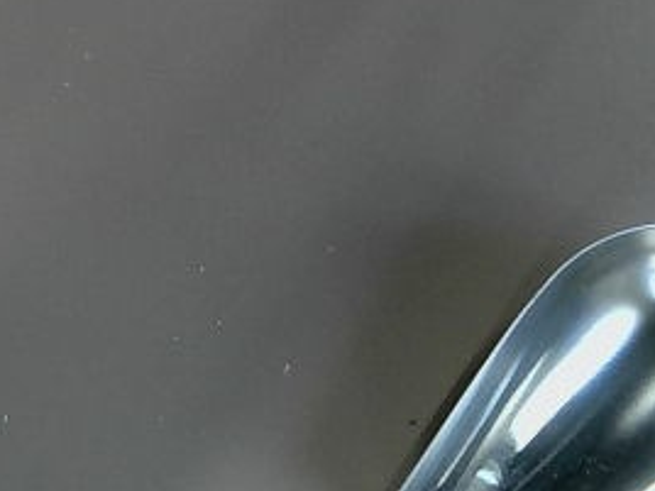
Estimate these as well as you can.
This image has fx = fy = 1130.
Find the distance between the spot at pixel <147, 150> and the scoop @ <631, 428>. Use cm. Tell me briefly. About 18.2 cm, straight-line.
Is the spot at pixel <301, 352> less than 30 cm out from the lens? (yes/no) no
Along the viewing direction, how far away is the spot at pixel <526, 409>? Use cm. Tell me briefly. It's roughly 35.9 cm from the lens.
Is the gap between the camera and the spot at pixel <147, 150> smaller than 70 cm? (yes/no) yes
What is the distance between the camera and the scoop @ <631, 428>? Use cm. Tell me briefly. 36.0 cm.
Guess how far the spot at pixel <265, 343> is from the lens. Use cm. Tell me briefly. I'd say 37.7 cm.
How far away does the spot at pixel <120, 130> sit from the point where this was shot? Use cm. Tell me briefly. I'd estimate 38.1 cm.
